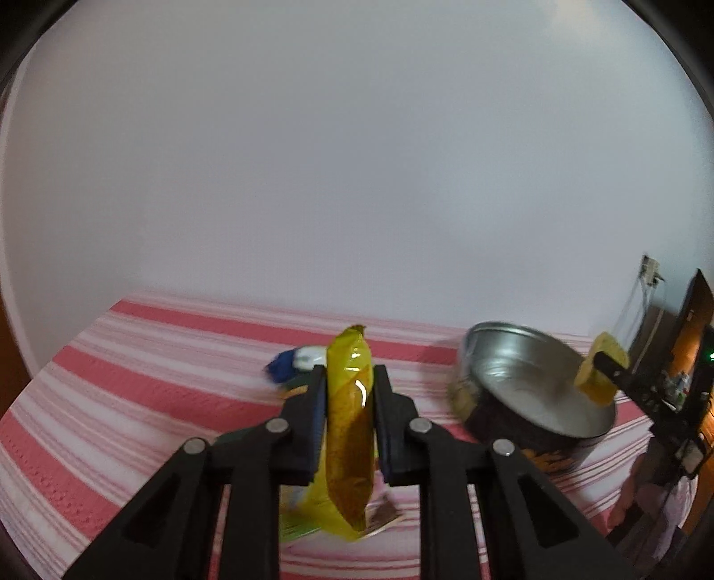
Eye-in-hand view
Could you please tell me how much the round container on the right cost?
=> I'm sorry, but the photo doesn't show what it cost.
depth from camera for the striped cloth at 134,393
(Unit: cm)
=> 25.4 centimetres
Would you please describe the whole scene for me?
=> A dark gripper holds a shiny wrapped item upright in the foreground, with a few other small items lying behind it. To the right is an open round container, and at the far right a hand is partly visible near another dark gripper holding a yellowish object. A plain, pale wall fills most of the background.
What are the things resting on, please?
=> A cloth with red and white stripes.
